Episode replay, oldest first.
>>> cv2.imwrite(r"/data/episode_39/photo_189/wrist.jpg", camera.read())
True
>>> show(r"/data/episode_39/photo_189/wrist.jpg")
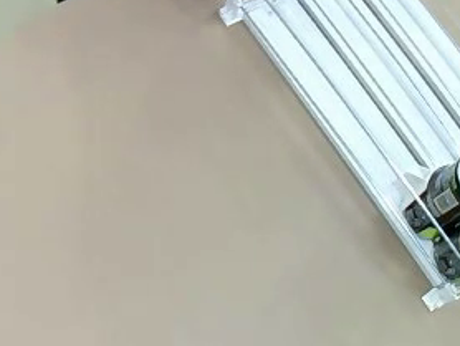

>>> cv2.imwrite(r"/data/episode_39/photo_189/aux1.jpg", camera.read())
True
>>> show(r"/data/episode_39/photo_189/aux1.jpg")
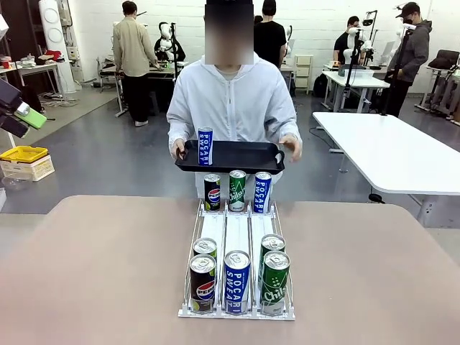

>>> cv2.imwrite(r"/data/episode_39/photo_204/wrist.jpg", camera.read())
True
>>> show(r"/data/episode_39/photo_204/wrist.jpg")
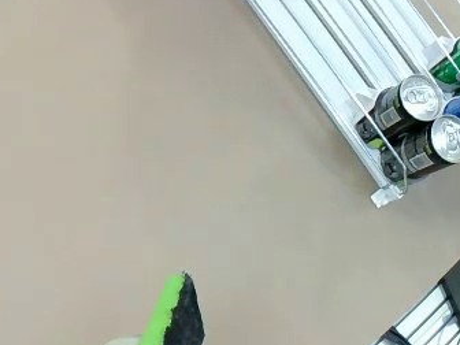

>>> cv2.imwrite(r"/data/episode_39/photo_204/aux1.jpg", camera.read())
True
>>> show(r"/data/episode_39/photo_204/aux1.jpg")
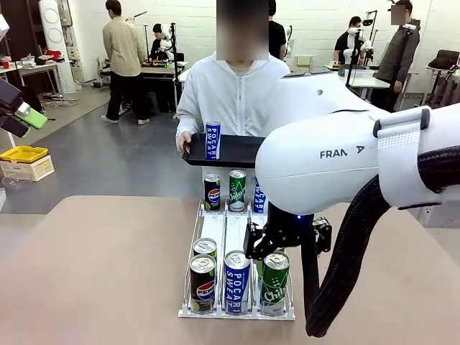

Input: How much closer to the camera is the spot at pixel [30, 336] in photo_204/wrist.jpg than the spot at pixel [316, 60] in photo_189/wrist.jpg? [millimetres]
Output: 148 millimeters.
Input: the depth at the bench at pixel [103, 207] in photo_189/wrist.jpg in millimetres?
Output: 540 millimeters.
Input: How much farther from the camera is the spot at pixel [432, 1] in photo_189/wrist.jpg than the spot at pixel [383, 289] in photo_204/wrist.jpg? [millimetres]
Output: 135 millimeters.
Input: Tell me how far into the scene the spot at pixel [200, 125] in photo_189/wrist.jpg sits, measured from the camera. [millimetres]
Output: 582 millimeters.
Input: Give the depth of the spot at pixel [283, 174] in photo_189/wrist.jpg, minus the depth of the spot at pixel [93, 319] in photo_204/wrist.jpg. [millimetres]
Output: 87 millimeters.
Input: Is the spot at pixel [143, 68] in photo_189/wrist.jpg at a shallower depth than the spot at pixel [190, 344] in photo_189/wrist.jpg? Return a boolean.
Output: False
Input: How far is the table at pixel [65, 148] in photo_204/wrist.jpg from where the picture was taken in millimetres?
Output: 518 millimeters.
